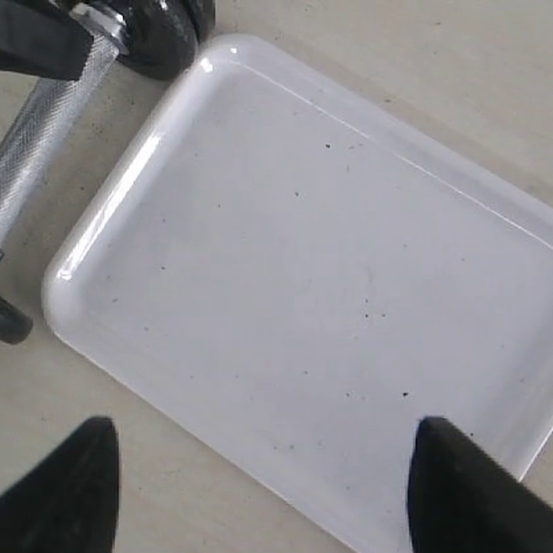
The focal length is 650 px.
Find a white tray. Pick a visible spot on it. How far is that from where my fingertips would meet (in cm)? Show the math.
Where the fingertips would meet: pixel (267, 461), depth ≈ 12.0 cm
White tray: pixel (339, 289), depth ≈ 34.7 cm
Ahead = object depth - fingertip depth = 34.7 - 12.0 = 22.7 cm
Right of the fingertips ≈ 3.8 cm
Down from the fingertips ≈ -3.1 cm
Total distance = sqrt(ahead^2 + right^2 + down^2) = sqrt(22.7^2 + 3.8^2 + (-3.1)^2) = 23.2 cm
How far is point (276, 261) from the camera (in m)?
0.353
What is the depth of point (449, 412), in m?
0.334
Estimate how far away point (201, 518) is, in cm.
34.1
